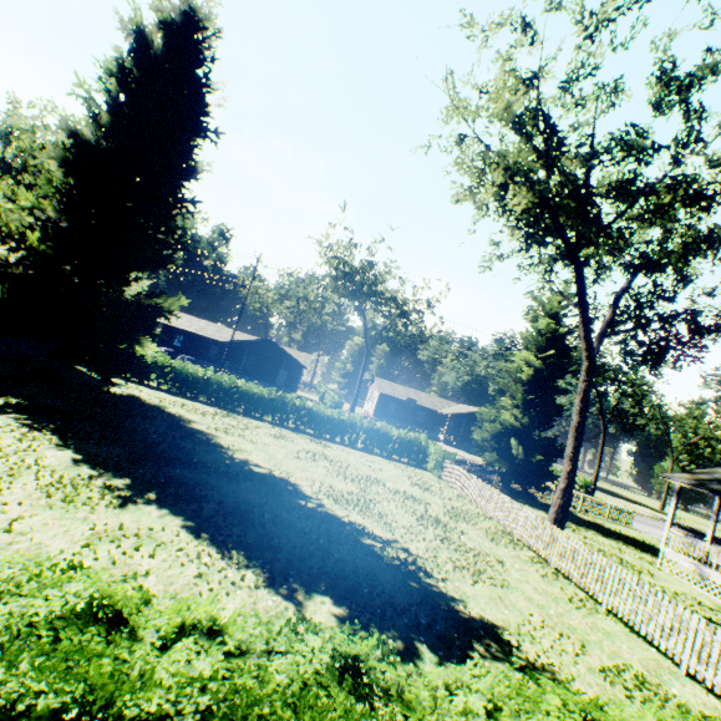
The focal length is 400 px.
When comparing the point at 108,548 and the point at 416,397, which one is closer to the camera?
the point at 108,548

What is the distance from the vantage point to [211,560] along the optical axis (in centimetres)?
777

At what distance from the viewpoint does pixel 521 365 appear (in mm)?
30446

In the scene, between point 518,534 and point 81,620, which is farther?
point 518,534

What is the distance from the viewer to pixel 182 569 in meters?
7.18

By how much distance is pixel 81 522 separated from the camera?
25.2ft

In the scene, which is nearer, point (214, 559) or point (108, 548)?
point (108, 548)

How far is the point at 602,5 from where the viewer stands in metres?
13.3

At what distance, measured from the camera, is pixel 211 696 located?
2.80 meters

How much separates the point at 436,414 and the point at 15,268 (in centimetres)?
5526

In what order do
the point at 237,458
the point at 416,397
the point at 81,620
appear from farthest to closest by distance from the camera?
the point at 416,397
the point at 237,458
the point at 81,620

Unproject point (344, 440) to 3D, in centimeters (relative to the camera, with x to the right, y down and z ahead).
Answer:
(-114, 572, 2843)

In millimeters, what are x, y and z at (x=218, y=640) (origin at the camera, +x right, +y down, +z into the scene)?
(-1156, 2290, 3267)

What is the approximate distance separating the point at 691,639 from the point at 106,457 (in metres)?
15.6

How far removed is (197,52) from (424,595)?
80.6ft

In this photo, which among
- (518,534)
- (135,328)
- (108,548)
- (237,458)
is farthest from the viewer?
(135,328)

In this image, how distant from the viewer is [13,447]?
10.0 metres

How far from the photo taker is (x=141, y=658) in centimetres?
292

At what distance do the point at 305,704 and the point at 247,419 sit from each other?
23.6m

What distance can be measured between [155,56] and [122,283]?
1033 cm

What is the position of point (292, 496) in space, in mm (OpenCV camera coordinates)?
(-2251, 4495, 13174)

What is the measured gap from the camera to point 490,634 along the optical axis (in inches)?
329

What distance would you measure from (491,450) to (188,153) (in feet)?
88.3
